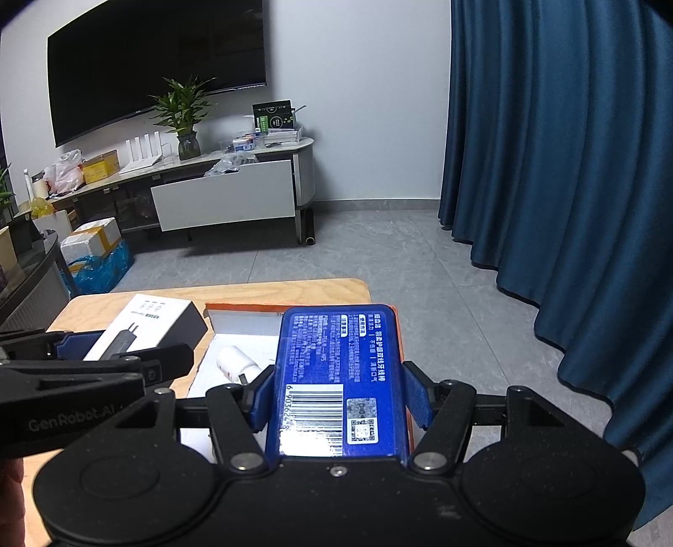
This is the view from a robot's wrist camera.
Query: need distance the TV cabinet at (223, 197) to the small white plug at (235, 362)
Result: about 94.0 centimeters
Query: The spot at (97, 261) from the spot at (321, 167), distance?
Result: about 110.3 centimeters
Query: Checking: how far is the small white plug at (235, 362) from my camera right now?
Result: about 27.6 centimeters
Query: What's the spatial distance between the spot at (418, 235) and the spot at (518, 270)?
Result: about 53.5 centimeters
